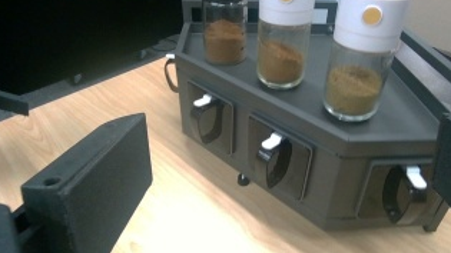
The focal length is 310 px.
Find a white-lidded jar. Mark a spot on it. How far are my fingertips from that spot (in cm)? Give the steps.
Where the fingertips would meet: pixel (287, 122), depth ≈ 11.2 cm
White-lidded jar: pixel (374, 0), depth ≈ 26.0 cm
Ahead = object depth - fingertip depth = 26.0 - 11.2 = 14.8 cm
Right of the fingertips ≈ 8.4 cm
Down from the fingertips ≈ -9.4 cm
Straight-line distance = √(ahead² + right² + down²) = √(14.8² + 8.4² + (-9.4)²) = 19.4 cm
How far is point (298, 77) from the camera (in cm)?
38.2
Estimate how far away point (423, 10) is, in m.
1.584
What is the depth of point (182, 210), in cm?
39.5
